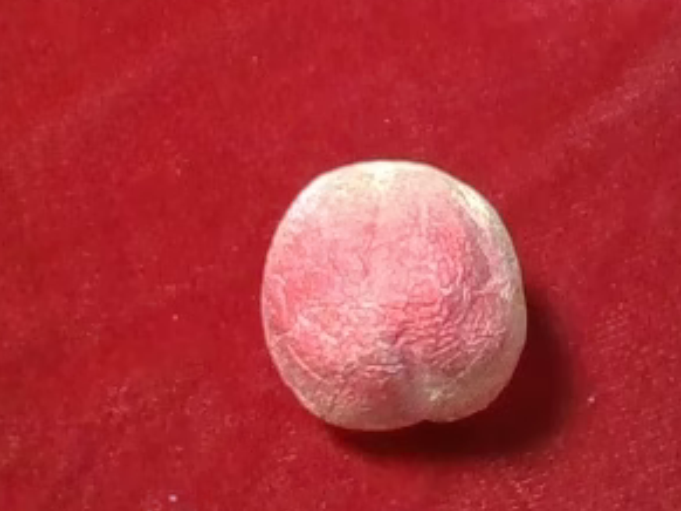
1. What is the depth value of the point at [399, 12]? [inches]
about 18.1 in
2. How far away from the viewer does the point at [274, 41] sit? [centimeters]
about 45.3 cm
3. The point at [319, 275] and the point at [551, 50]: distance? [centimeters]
about 14.7 cm
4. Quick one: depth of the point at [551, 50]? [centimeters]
about 45.3 cm
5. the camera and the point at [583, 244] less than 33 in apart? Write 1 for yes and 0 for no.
1
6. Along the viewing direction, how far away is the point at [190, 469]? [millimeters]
about 384 mm
